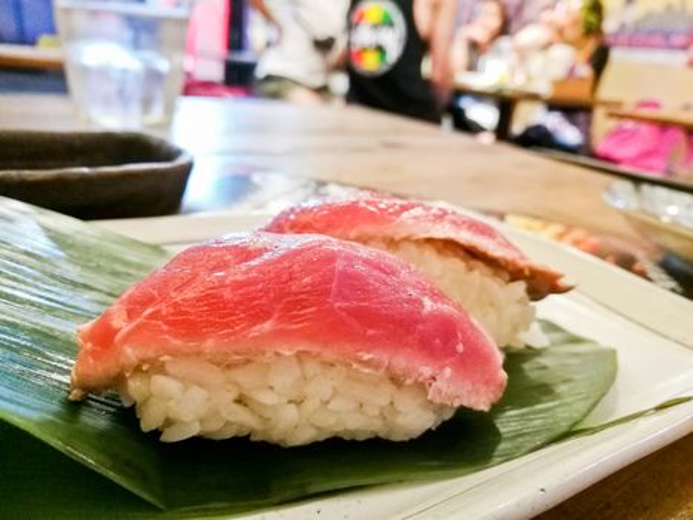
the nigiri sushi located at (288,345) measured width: 0.035 m
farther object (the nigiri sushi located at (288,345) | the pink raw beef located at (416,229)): the pink raw beef
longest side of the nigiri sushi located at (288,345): 0.070 m
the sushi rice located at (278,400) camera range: 0.174 m
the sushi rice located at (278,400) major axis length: 0.055 m
